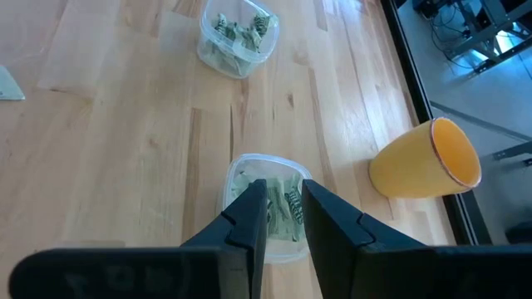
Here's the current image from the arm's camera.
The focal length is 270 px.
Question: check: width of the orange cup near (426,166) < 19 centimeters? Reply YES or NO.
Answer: YES

